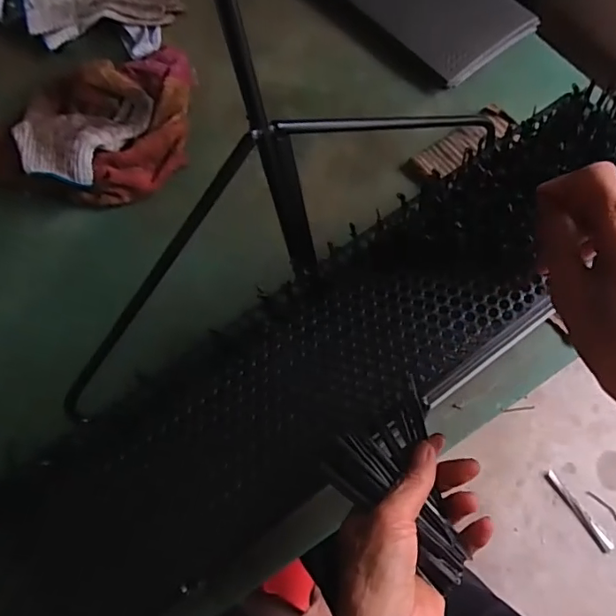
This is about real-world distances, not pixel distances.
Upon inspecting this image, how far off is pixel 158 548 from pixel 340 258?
0.26 metres

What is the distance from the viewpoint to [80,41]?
2.240ft

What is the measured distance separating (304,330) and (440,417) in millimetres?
150

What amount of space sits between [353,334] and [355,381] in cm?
3.8

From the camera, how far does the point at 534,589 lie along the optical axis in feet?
2.99

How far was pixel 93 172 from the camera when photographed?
581mm

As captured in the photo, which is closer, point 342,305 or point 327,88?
point 342,305

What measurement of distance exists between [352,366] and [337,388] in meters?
0.02

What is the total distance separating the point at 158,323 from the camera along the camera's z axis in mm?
394

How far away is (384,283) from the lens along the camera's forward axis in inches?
16.99

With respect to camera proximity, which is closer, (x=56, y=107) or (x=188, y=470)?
(x=188, y=470)

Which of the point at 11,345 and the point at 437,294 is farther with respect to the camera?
the point at 11,345

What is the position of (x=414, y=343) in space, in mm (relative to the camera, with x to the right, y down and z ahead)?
(84, 28, 408)

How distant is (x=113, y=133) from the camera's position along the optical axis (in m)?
0.59

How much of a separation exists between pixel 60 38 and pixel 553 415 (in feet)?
3.34

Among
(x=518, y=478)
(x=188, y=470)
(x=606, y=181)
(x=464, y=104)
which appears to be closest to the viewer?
(x=606, y=181)

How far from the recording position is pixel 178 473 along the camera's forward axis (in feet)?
1.30

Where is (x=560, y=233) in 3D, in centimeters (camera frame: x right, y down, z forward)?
(14.9, -4.4, 30.3)

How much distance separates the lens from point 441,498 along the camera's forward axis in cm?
34.0

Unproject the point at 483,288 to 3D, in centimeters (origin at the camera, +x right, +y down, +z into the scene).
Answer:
(14.2, -1.5, 41.9)

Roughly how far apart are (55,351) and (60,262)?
91mm

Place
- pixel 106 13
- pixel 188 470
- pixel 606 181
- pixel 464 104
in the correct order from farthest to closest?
1. pixel 106 13
2. pixel 464 104
3. pixel 188 470
4. pixel 606 181

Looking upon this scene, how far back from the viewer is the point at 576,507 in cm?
94.6
